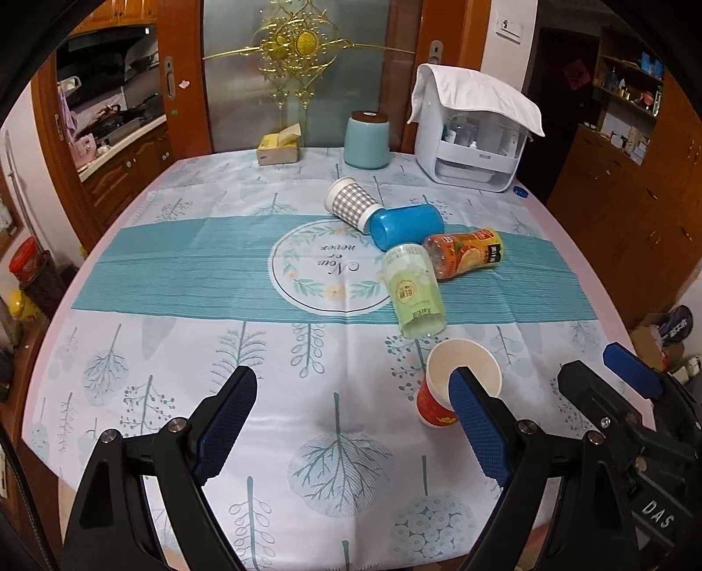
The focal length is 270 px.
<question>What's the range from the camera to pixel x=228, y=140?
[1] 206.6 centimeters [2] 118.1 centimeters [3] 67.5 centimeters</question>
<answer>[3] 67.5 centimeters</answer>
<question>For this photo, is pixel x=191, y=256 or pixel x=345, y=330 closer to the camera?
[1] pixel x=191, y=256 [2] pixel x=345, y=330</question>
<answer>[2] pixel x=345, y=330</answer>
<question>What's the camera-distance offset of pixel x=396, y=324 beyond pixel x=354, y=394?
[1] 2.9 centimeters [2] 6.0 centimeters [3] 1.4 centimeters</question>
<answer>[2] 6.0 centimeters</answer>
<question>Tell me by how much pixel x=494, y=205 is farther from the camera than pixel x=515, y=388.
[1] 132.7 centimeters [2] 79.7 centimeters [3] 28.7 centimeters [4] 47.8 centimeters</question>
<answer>[3] 28.7 centimeters</answer>
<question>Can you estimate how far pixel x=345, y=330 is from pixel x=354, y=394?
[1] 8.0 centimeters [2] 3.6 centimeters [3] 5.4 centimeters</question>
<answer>[1] 8.0 centimeters</answer>
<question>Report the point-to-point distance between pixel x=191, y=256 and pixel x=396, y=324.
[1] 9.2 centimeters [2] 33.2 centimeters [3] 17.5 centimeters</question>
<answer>[2] 33.2 centimeters</answer>
